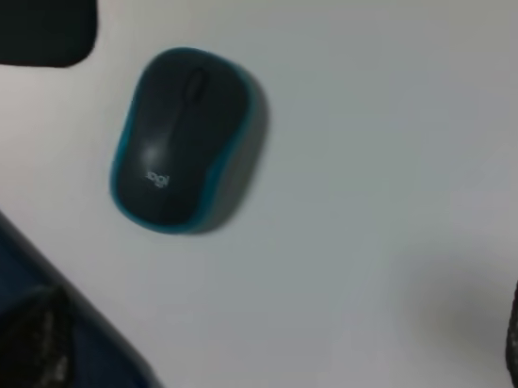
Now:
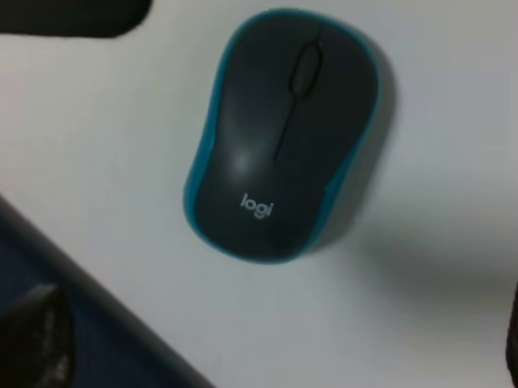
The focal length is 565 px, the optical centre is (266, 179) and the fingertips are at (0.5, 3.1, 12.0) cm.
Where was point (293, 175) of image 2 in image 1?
[183, 156]
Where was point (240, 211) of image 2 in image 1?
[146, 182]
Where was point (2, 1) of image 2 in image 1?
out of view
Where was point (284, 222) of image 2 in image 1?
[180, 196]
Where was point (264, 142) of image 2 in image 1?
[163, 133]
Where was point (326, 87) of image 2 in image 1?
[208, 97]
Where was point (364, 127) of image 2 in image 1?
[237, 129]
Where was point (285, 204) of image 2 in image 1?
[178, 177]
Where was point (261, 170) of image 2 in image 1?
[160, 152]
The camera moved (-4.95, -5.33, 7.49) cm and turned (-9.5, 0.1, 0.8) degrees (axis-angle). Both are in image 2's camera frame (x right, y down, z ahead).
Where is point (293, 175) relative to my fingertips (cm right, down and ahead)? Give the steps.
Match in image 1: (183, 156)
Lens distortion: small
Without the rotation = (183, 156) rotated by (9.5, -0.1, -0.8) degrees = (179, 62)
Shift in x = 179 - 293 = -114 px
Pixels from centre = 179 - 266 = -87 px
Depth = (focal length * move right - pixels from centre * move ahead) / shift = (565 * (-4.95) - (-87) * 7.49) / (-114) = (-2796.75 - (-651.63)) / (-114) = -2145.12 / (-114) = 18.8 cm
Right of the camera = (x - centre x) * depth / focal length = (293 - 266) * 18.8 / 565 = 0.9 cm
Down from the camera = (y - centre y) * depth / focal length = (175 - 179) * 18.8 / 565 = -0.1 cm
From the fingertips = (right, down, depth) - fingertips = (0.9, -0.1, 18.8) - (0.5, 3.1, 12.0) = (0.4, -3.2, 6.8) cm
If I closed now, would that point be between the fingertips? no
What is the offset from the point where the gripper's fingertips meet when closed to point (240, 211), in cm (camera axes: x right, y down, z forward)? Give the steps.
Match in image 1: (146, 182)
Lens distortion: small
Without the rotation = (146, 182) rotated by (9.5, -0.1, -0.8) degrees = (143, 89)
Shift in y = 89 - 211 = -122 px
Pixels from centre = 89 - 179 = -90 px
Depth = (focal length * move down - pixels from centre * move ahead) / shift = (565 * (-5.33) - (-90) * 7.49) / (-122) = (-3011.45 - (-674.1)) / (-122) = -2337.35 / (-122) = 19.2 cm
Right of the camera = (x - centre x) * depth / focal length = (240 - 266) * 19.2 / 565 = -0.9 cm
Down from the camera = (y - centre y) * depth / focal length = (211 - 179) * 19.2 / 565 = 1.1 cm
From the fingertips = (right, down, depth) - fingertips = (-0.9, 1.1, 19.2) - (0.5, 3.1, 12.0) = (-1.4, -2.0, 7.2) cm
If I closed now, would that point be between the fingertips? no
